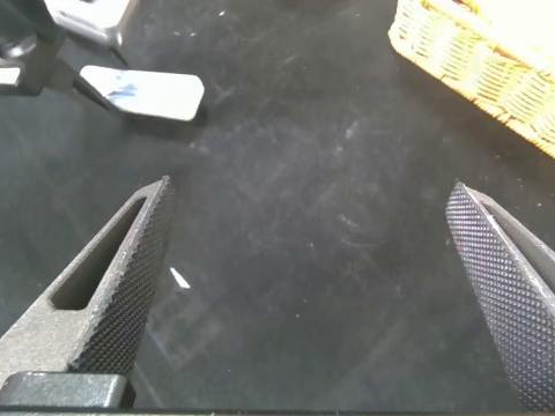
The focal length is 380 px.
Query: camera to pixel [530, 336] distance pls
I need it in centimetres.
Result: 8.2 centimetres
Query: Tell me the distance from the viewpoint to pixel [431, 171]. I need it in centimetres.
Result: 29.1 centimetres
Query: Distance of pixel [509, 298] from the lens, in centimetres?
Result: 9.1 centimetres
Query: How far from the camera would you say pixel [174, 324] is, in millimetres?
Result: 282 millimetres
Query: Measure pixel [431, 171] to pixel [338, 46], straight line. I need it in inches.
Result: 5.7 inches
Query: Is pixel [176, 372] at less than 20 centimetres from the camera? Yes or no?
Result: no
